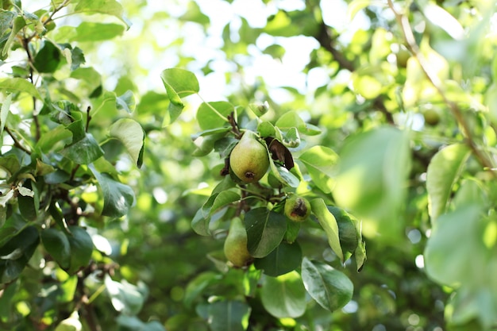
In the real scene, the pear tree leaf located at <444, 176> and the background leaf located at <283, 295> are separated by 11 inches, point to point.
The true width of the green pear located at <249, 159> is 2 inches.
The background leaf located at <283, 295> is roughly 2 inches across.
